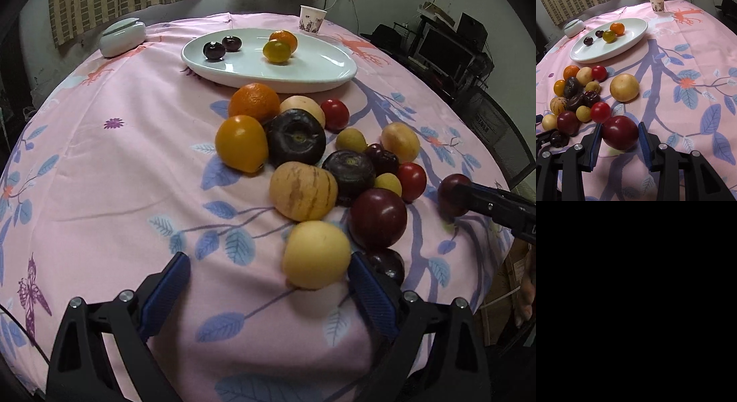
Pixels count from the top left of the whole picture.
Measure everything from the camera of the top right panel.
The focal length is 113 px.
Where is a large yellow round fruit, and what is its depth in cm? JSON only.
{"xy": [624, 87], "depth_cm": 16.2}
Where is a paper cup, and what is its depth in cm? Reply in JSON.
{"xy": [657, 4], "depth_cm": 35.2}
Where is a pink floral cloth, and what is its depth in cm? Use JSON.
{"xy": [696, 53], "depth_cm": 18.3}
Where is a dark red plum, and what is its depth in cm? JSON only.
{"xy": [620, 132], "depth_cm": 10.5}
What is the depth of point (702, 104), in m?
0.12
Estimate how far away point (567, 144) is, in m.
0.16
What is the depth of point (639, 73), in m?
0.21
